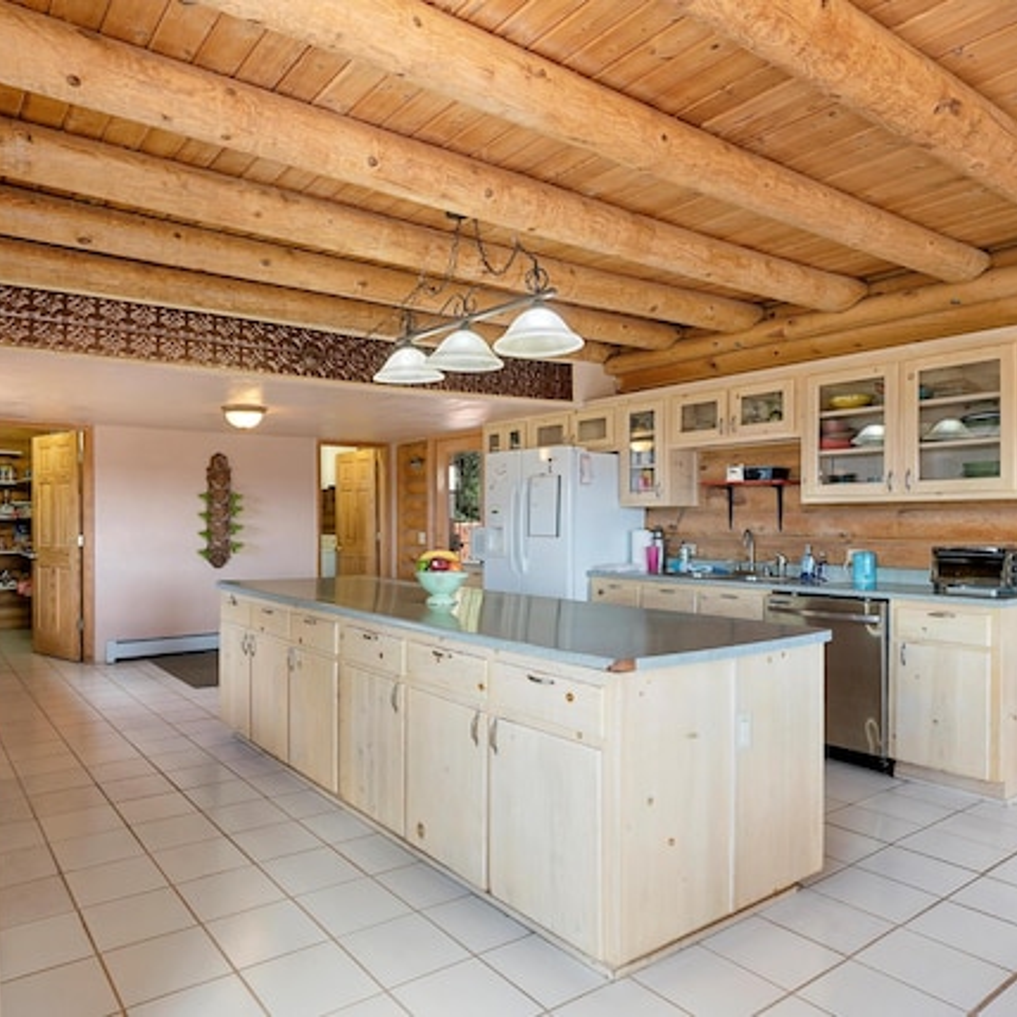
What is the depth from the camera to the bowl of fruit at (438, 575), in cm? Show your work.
Opposite edges: (441, 549), (441, 608)
True span parallel to the image plane: about 25.2 cm
Apparent span = 608 - 549 = 59 px
Focal length: about 810 px
Depth = focal length * true span / apparent span = 810 * 25.2 / 59 = 346.0 cm
